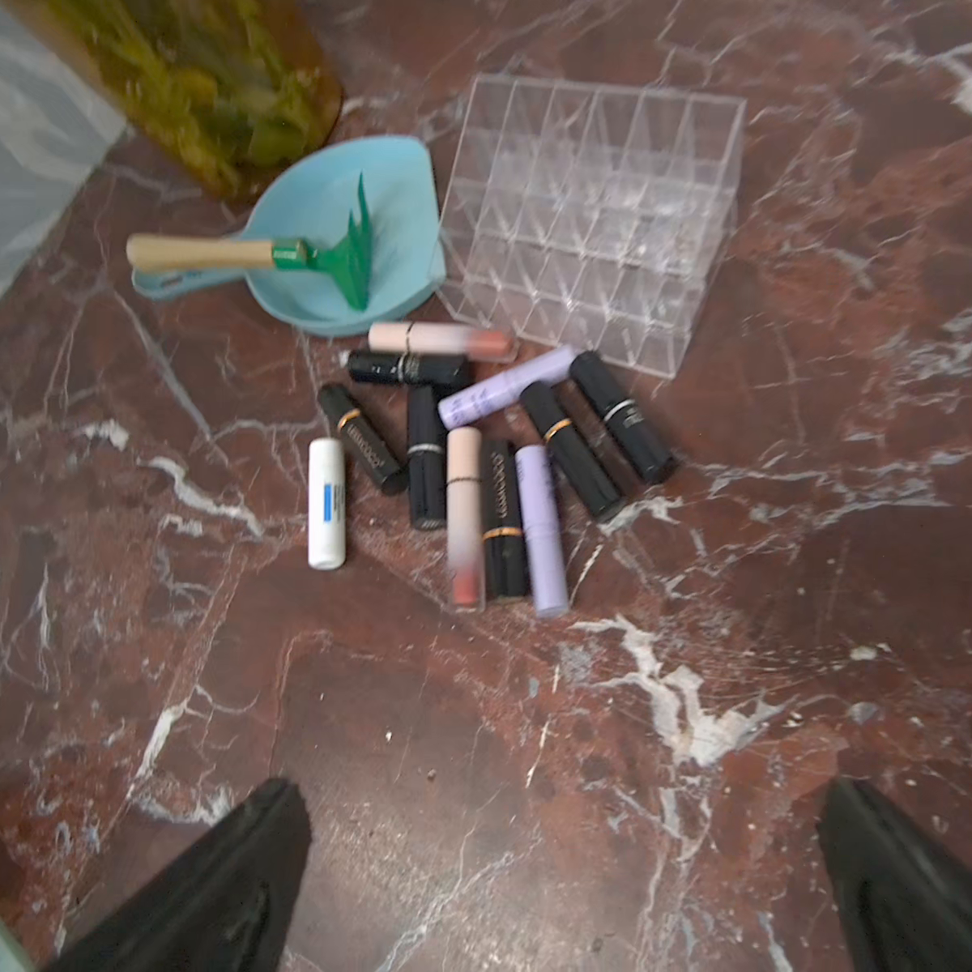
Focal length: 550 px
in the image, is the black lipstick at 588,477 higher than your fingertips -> Yep.
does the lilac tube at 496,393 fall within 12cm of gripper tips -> Nope
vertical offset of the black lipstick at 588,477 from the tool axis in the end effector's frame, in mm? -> The up/down move of the end effector in its own frame that lines it up with the black lipstick at 588,477 is 28mm down.
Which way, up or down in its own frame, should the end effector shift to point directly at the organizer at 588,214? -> In the tool frame, pointing straight at the organizer at 588,214 requires the gripper to move up.
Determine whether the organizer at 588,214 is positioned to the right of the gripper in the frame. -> Yep
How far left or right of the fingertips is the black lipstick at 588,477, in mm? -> Roughly 11mm to the right for the black lipstick at 588,477.
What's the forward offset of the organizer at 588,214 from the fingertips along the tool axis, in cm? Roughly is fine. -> Close to 27cm.
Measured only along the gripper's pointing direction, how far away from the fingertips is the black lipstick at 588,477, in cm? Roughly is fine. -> 18cm or so.
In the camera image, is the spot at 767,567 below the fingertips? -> Nope.
